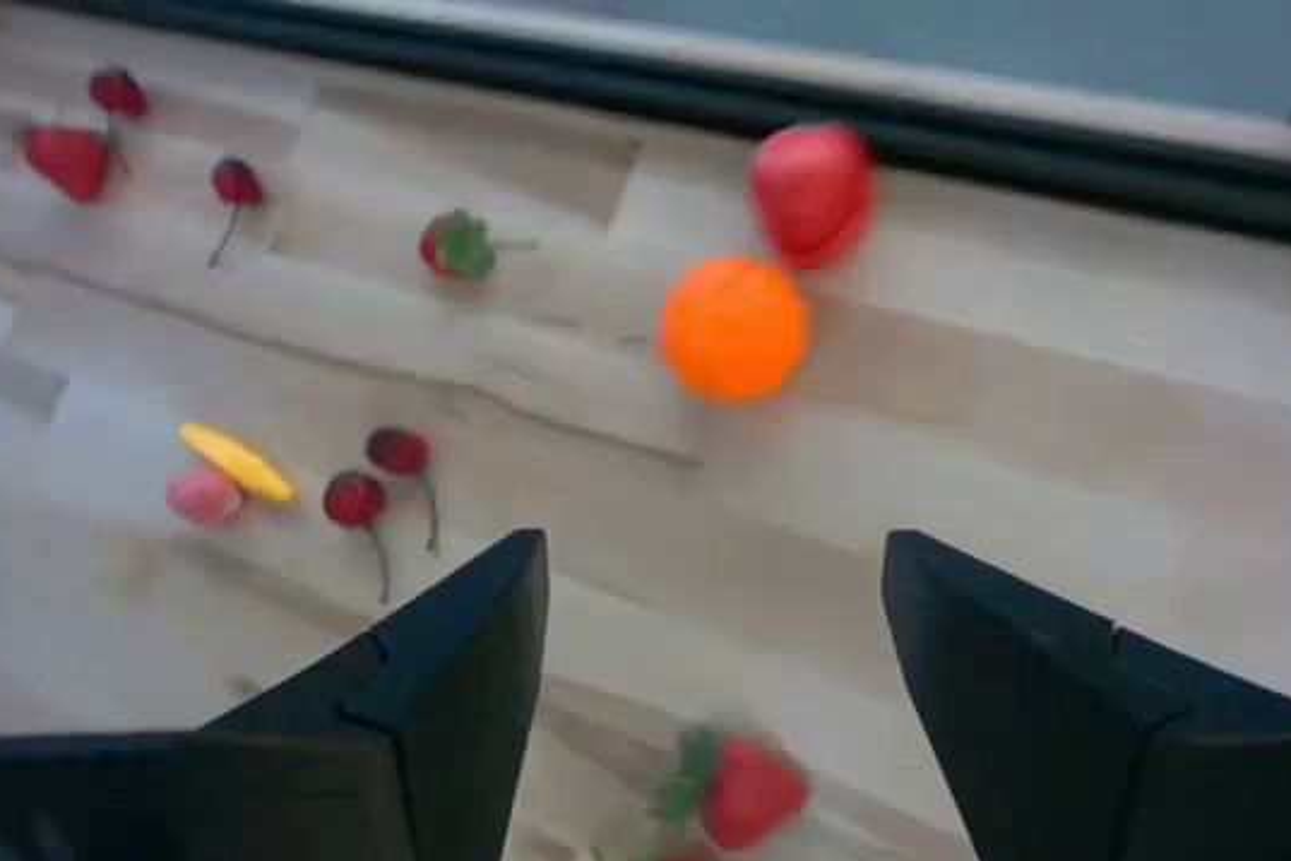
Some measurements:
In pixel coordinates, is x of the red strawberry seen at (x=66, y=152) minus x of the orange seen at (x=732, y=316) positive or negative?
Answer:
negative
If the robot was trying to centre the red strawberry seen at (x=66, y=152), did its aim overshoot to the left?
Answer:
no
